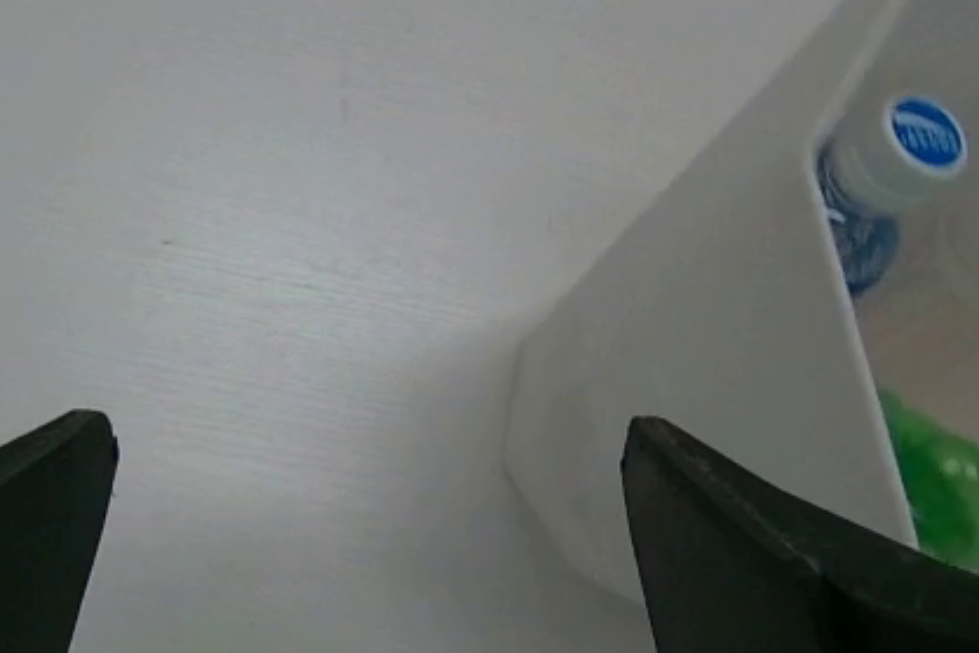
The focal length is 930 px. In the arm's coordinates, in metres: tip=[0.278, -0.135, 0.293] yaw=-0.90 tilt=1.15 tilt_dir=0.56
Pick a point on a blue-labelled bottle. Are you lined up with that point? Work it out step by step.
Blue-labelled bottle: pixel (886, 167)
Spot straight below the gripper: (252, 520)
Offset right in the picture ~ 0.179 m
Offset up in the picture ~ 0.099 m
Picture right, in the arm's axes = (cos(yaw), sin(yaw)) = (cos(-0.90), sin(-0.90)) = (0.622, -0.783)
Picture up, in the arm's axes = (-sin(yaw), cos(yaw)) = (0.783, 0.622)
Move = offset right * picture right + offset up * picture up = 0.179 * (0.622, -0.783) + 0.099 * (0.783, 0.622) = (0.189, -0.079) m
New position = tip + move = (0.278, -0.135) + (0.189, -0.079) = (0.467, -0.214) m
Distance to move = sqrt(0.189**2 + (-0.079)**2) = 0.205 m
Lined up (within 0.02 m)? 0.205 >= 0.02, so no
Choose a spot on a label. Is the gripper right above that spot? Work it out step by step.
Label: pixel (926, 132)
Spot straight below the gripper: (252, 520)
Offset right in the picture ~ 0.189 m
Offset up in the picture ~ 0.108 m
Picture right, in the arm's axes = (cos(yaw), sin(yaw)) = (cos(-0.90), sin(-0.90)) = (0.622, -0.783)
Picture up, in the arm's axes = (-sin(yaw), cos(yaw)) = (0.783, 0.622)
Move = offset right * picture right + offset up * picture up = 0.189 * (0.622, -0.783) + 0.108 * (0.783, 0.622) = (0.202, -0.081) m
New position = tip + move = (0.278, -0.135) + (0.202, -0.081) = (0.480, -0.216) m
Distance to move = sqrt(0.202**2 + (-0.081)**2) = 0.218 m
Lined up (within 0.02 m)? 0.218 >= 0.02, so no
